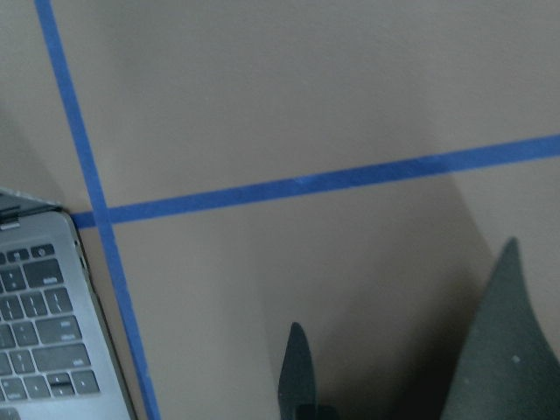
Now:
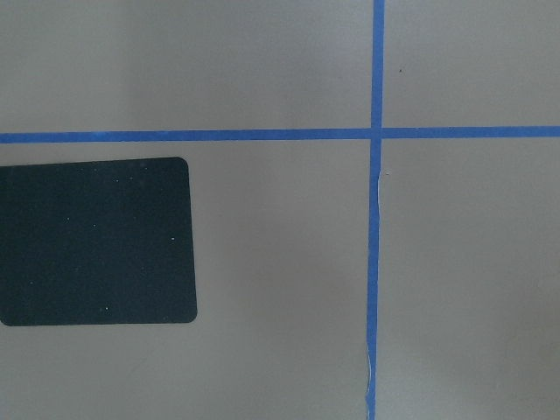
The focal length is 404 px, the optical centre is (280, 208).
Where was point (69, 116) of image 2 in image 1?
[245, 157]
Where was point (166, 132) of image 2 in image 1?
[434, 157]
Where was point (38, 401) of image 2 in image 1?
out of view
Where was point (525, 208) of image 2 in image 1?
out of view
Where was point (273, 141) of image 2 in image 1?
out of view
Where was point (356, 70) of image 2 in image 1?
out of view
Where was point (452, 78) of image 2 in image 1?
out of view
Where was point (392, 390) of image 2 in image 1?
out of view
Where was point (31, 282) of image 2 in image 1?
out of view
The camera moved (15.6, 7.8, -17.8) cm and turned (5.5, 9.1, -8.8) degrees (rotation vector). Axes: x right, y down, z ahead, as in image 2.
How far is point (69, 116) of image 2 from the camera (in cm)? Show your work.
In image 1: (245, 157)
Lens distortion: small
Without the rotation = (245, 157) rotated by (-5.5, -9.1, 8.8) degrees = (185, 185)
Disparity in x = 185 − 69 = 116 px
Pixels from centre = 185 − 280 = -95 px
Depth = (focal length × move right − pixels from centre × move ahead) ÷ disparity = (404 × 15.6 − (-95) × (-17.8)) ÷ 116 = (6302.4 − 1691) ÷ 116 = 4611.4 ÷ 116 = 39.8 cm
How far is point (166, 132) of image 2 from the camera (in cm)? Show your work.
In image 1: (434, 157)
Lens distortion: small
Without the rotation = (434, 157) rotated by (-5.5, -9.1, 8.8) degrees = (366, 216)
Disparity in x = 366 − 166 = 200 px
Pixels from centre = 366 − 280 = 86 px
Depth = (focal length × move right − pixels from centre × move ahead) ÷ disparity = (404 × 15.6 − 86 × (-17.8)) ÷ 200 = (6302.4 − (-1530.8)) ÷ 200 = 7833.2 ÷ 200 = 39.2 cm
